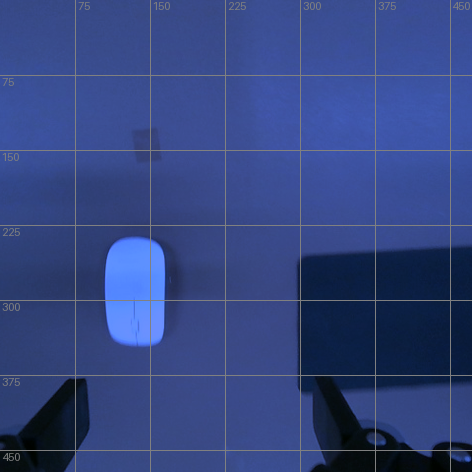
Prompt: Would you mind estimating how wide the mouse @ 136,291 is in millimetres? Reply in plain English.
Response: The mouse @ 136,291 is approximately 61 mm in width.

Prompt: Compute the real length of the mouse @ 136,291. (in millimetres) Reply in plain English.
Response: In the real world, the longest dimension of the mouse @ 136,291 is about 114 mm.

